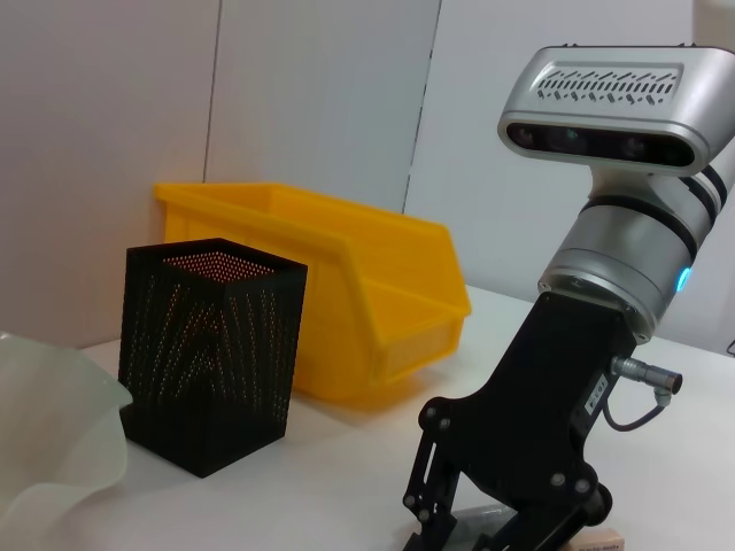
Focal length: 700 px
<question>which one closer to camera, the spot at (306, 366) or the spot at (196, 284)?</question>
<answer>spot at (196, 284)</answer>
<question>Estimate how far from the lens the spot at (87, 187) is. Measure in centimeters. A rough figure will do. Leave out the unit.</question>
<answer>49</answer>
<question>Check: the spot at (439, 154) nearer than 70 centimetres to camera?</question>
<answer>No.</answer>
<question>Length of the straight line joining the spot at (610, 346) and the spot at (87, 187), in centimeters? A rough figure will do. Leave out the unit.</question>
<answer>36</answer>
